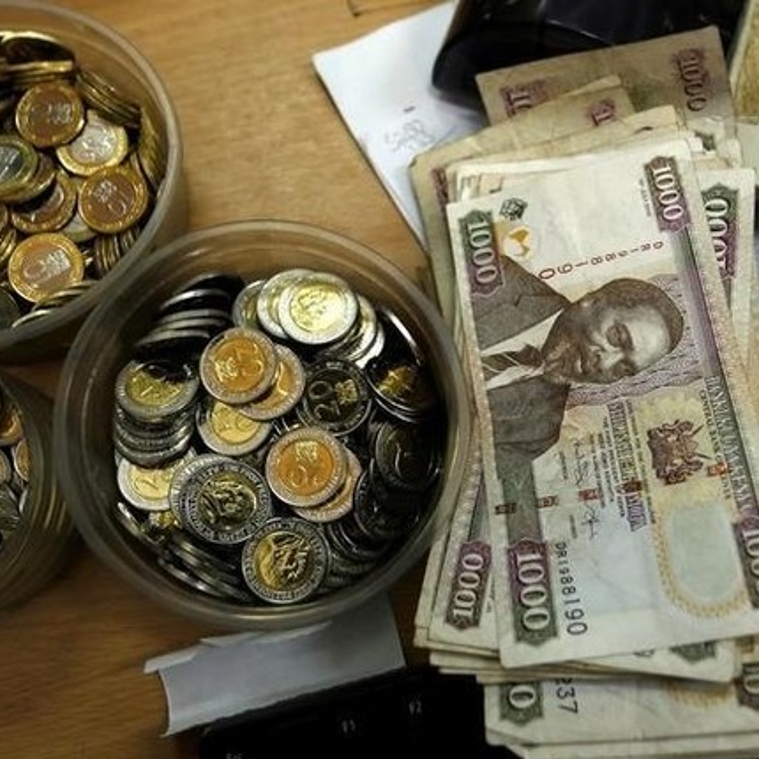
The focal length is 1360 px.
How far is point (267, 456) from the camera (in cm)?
39.0
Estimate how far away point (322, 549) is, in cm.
37.9
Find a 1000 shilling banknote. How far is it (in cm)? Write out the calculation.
Location: (616, 419)
Endpoints: (571, 172), (662, 645)
Size in pixels = √((662 - 571)² + (645 - 172)²) = 482 px
Real size ≈ 13.8 cm
Distance from the camera = focal length × real size / size in pixels = 1360 × 13.8 / 482 = 38.9 cm
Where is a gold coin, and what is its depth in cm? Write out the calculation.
Location: (306, 466)
Endpoints: (269, 486), (343, 445)
Size in pixels = √((343 - 269)² + (486 - 445)²) = 85 px
Real size ≈ 2.4 cm
Distance from the camera = focal length × real size / size in pixels = 1360 × 2.4 / 85 = 38.4 cm
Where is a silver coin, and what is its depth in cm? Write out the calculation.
Location: (219, 498)
Endpoints: (172, 480), (270, 516)
Size in pixels = √((270 - 172)² + (516 - 480)²) = 104 px
Real size ≈ 2.9 cm
Distance from the camera = focal length × real size / size in pixels = 1360 × 2.9 / 104 = 37.9 cm
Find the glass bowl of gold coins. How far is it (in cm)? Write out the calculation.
Location: (263, 426)
Endpoints: (62, 472), (465, 380)
Size in pixels = √((465 - 62)² + (472 - 380)²) = 413 px
Real size ≈ 11.7 cm
Distance from the camera = focal length × real size / size in pixels = 1360 × 11.7 / 413 = 38.5 cm
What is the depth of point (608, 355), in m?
0.398
